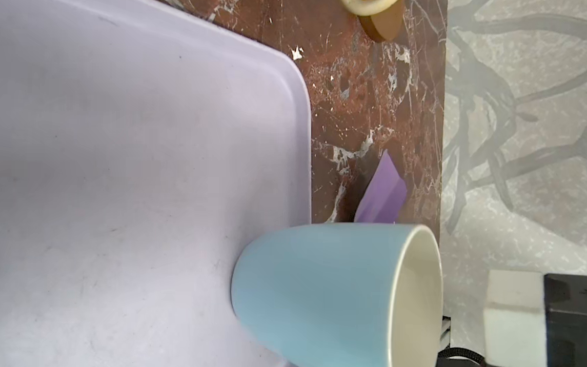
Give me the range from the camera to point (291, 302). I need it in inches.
6.7 inches

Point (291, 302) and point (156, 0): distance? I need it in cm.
15.7 centimetres

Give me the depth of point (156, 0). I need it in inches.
6.9 inches

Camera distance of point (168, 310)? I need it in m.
0.174 metres

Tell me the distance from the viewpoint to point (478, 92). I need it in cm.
63.6 centimetres

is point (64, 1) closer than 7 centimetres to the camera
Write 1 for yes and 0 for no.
0

